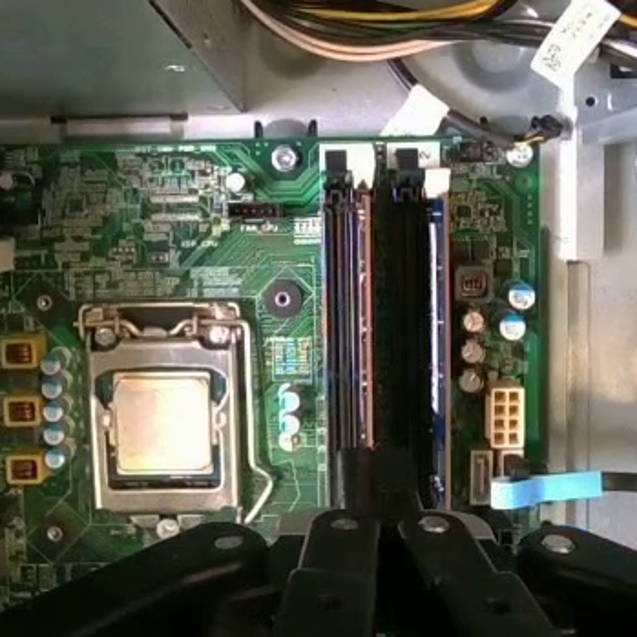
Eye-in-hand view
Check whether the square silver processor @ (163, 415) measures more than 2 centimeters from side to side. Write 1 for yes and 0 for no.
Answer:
1
